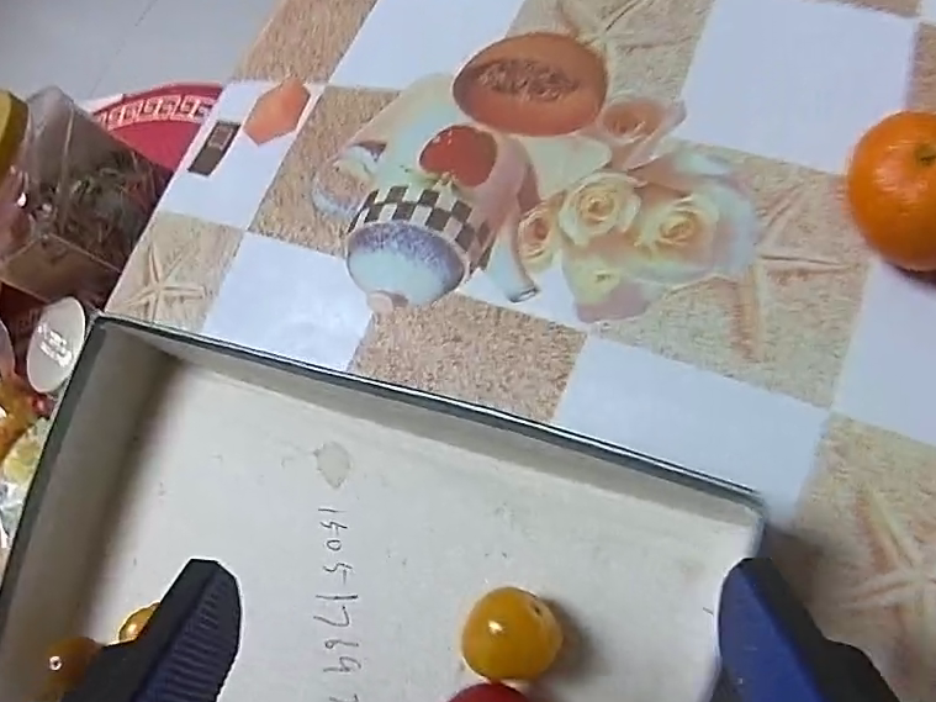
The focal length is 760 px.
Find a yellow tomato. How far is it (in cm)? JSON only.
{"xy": [512, 631], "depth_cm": 16.0}
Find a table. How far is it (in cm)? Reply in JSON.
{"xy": [929, 322], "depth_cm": 16.4}
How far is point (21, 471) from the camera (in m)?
0.436
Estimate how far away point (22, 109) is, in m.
0.433
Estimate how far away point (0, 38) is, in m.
1.876
